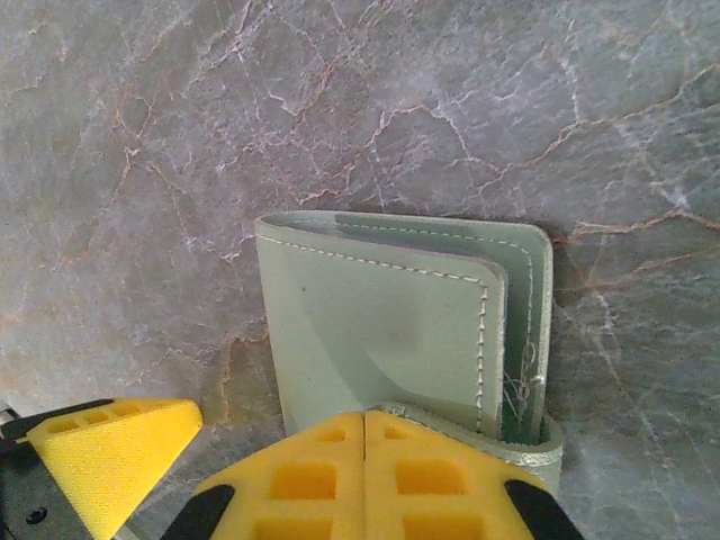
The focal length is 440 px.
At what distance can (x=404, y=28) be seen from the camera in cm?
9.9

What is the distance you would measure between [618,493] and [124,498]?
183 mm

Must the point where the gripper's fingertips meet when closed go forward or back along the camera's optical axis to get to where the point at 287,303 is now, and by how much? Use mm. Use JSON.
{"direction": "forward", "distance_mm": 25}

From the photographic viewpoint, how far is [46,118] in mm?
236

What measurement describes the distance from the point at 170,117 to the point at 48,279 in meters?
0.20

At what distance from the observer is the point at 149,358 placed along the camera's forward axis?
0.736 feet

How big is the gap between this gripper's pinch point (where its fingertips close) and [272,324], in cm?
4.7

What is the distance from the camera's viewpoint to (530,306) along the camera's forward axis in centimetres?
8.8

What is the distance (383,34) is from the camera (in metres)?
0.10

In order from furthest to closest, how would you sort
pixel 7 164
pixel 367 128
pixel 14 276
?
pixel 14 276 → pixel 7 164 → pixel 367 128

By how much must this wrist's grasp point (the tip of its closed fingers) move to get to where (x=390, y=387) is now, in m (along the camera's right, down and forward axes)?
(0.006, -0.007, 0.008)

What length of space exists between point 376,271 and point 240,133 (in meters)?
0.08

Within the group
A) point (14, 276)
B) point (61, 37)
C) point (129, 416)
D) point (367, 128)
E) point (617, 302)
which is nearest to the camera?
point (617, 302)

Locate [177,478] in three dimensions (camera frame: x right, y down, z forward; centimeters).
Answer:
(-10.2, 11.6, 23.8)

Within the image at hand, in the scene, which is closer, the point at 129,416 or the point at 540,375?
the point at 540,375

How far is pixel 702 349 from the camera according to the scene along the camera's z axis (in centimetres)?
7.8

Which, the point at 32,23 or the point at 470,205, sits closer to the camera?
the point at 470,205

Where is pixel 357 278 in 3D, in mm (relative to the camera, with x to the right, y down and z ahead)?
(-2, 3, 100)

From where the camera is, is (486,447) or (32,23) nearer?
(486,447)

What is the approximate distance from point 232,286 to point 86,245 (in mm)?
132

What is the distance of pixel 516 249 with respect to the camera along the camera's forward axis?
0.09m

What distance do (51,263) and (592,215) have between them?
0.32 m

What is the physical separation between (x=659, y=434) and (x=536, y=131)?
6.4cm

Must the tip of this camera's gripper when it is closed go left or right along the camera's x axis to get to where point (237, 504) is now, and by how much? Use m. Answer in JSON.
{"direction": "left", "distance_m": 0.018}

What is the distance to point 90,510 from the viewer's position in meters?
0.17

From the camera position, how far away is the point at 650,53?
7.3cm

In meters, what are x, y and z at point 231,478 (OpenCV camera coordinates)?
(-0.020, 0.032, 0.066)
